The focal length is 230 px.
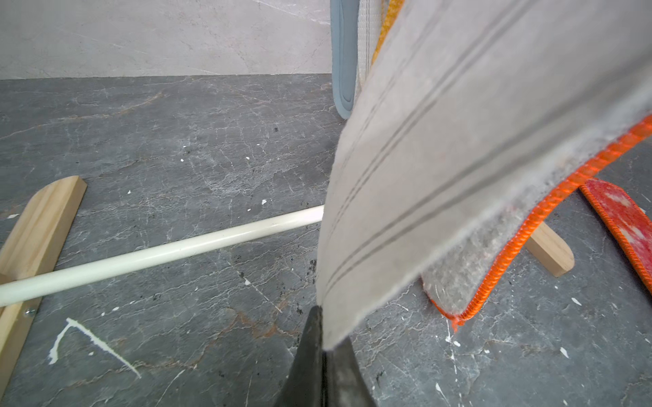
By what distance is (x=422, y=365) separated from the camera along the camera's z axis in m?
0.155

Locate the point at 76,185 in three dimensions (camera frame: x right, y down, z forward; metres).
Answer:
(-0.234, -0.008, 0.213)

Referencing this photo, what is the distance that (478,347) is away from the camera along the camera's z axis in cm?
16.4

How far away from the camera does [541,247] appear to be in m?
0.211

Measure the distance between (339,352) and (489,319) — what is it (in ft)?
0.569

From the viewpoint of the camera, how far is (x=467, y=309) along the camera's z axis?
150 mm

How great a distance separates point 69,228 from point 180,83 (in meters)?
0.267

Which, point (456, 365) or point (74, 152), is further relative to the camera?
point (74, 152)

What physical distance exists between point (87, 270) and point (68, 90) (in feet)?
1.123

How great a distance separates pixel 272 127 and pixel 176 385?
0.874ft

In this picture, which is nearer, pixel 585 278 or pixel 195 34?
pixel 585 278

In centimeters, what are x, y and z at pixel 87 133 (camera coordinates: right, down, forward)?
(-29.2, -7.0, 27.9)

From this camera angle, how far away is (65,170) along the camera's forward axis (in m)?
0.238

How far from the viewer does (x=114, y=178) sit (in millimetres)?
237

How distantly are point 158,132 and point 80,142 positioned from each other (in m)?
0.080

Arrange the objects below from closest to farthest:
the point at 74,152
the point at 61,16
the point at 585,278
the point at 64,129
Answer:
the point at 585,278 < the point at 74,152 < the point at 64,129 < the point at 61,16

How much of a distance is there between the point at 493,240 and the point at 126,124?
40.4cm

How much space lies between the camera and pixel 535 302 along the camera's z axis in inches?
7.43

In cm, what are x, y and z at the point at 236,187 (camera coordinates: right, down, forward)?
(-9.5, -0.7, 24.3)

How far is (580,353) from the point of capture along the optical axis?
0.167 m

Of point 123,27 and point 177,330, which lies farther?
point 123,27

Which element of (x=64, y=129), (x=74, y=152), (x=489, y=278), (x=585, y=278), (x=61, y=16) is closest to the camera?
(x=489, y=278)

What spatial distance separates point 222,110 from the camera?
1.101 ft
